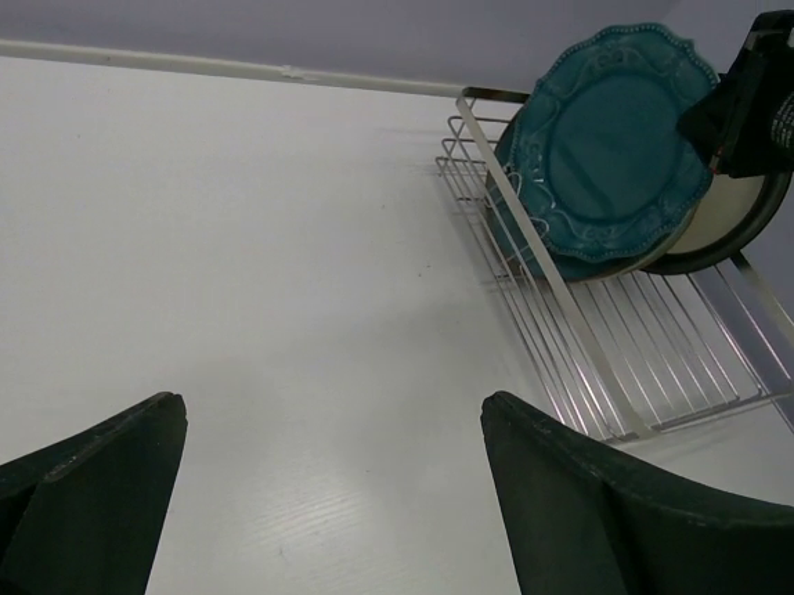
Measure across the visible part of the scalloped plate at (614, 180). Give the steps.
Physical size: about 20.7 cm
Edge pixels: (603, 261), (619, 27)
Apparent size = sqrt((619 - 603)^2 + (261 - 27)^2) = 235 px
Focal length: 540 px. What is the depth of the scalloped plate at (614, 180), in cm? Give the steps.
Distance from the camera = focal length * physical size / apparent size = 540 * 20.7 / 235 = 47.6 cm
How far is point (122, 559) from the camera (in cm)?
11.1
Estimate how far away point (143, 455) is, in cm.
12.1
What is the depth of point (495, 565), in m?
0.439
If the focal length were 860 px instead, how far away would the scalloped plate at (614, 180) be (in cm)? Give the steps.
Distance from the camera = focal length * physical size / apparent size = 860 * 20.7 / 235 = 75.8 cm
